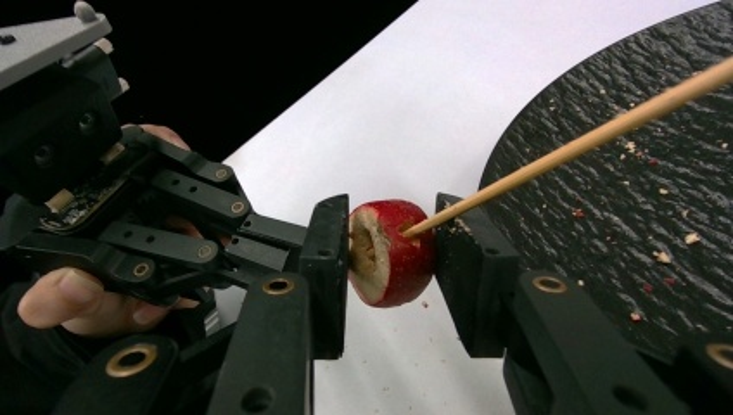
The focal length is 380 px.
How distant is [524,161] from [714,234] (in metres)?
0.078

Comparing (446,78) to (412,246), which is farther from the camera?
(446,78)

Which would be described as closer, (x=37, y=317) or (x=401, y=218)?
(x=401, y=218)

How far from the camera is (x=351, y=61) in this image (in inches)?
18.15

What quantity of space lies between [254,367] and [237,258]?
0.091m

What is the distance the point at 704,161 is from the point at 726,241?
0.125ft

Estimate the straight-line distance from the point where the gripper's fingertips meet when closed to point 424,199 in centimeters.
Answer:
13.0

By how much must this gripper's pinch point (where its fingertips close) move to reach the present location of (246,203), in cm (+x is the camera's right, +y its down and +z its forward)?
(-5.6, -0.8, 3.7)

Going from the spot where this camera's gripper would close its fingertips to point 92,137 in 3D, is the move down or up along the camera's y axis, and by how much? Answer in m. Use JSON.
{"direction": "up", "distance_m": 0.034}

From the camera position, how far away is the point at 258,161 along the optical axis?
0.425 meters

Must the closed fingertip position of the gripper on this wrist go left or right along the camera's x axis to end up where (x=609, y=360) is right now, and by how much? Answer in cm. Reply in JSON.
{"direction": "right", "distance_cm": 2.4}

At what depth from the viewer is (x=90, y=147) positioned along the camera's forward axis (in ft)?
0.483

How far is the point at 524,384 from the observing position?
65 millimetres

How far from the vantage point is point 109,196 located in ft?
0.493

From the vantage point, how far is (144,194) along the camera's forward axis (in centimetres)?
16.1

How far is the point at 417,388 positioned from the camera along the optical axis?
0.166m

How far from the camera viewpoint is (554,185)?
0.581ft

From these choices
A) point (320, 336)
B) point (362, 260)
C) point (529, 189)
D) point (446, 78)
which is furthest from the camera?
point (446, 78)

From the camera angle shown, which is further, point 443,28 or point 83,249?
point 443,28

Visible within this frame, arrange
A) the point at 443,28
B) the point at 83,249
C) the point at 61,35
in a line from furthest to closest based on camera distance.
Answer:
the point at 443,28
the point at 83,249
the point at 61,35

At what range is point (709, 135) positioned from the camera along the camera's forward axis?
0.507 feet

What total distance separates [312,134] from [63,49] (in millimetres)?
278

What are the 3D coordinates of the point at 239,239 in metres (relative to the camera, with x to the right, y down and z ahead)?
(-0.047, 0.012, 0.139)

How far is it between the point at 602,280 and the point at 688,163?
64mm

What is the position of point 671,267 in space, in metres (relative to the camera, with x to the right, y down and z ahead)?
(0.109, 0.021, 0.133)

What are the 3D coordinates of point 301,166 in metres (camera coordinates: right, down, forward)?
(-0.061, -0.039, 0.360)
